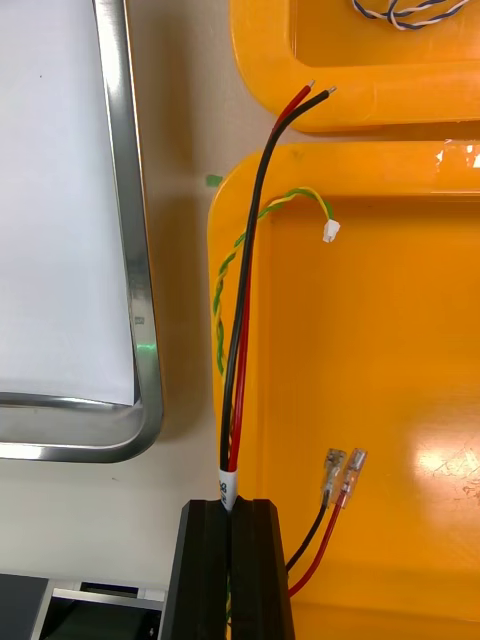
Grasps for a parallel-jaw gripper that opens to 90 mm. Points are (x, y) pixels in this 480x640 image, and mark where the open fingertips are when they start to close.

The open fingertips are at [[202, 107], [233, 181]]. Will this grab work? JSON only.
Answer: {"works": false, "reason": "misses"}

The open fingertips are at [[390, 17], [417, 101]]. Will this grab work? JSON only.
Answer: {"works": false, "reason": "misses"}

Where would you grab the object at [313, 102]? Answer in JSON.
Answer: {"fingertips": [[286, 60], [314, 160]]}

